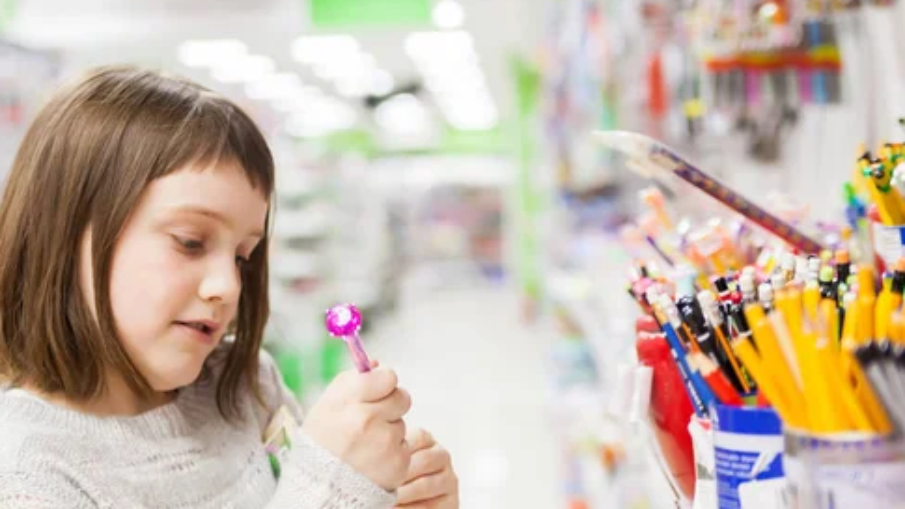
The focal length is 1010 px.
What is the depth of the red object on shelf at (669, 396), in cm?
84.3
